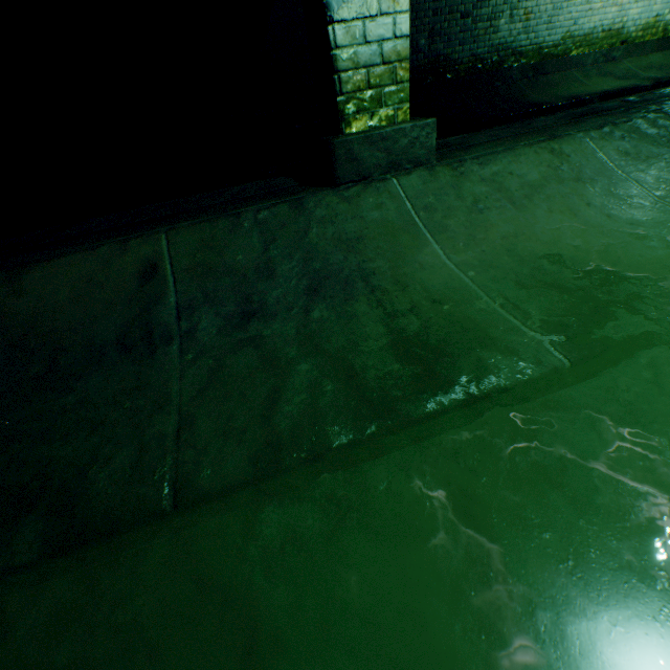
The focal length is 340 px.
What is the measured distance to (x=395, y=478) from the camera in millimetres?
980

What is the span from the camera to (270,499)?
986mm

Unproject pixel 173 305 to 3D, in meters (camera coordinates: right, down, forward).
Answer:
(-0.72, -0.13, 1.49)

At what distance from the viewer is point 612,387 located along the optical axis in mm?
1119

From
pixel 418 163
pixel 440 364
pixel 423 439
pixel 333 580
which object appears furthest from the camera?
pixel 418 163

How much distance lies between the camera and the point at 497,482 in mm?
928

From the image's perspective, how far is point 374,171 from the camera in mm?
1905

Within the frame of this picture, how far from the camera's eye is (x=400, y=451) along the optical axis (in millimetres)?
1048

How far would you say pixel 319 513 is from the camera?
93 centimetres

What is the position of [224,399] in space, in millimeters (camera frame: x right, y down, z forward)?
(-378, 220, 1146)

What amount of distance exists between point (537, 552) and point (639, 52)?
10830 millimetres

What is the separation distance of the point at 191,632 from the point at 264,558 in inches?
8.0

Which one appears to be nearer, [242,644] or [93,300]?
[242,644]

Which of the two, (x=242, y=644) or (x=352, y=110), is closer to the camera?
(x=242, y=644)

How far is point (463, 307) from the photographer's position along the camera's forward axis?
53.4 inches

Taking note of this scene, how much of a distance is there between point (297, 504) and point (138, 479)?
458 mm

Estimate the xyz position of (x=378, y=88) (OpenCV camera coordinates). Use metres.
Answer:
(0.23, -1.31, 1.79)

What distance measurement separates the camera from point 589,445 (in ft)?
3.19

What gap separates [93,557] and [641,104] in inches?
164

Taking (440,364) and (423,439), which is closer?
(423,439)

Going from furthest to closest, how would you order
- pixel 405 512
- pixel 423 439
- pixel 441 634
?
pixel 423 439
pixel 405 512
pixel 441 634

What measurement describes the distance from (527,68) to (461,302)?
8013mm

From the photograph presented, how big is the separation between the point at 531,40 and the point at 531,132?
6409 mm
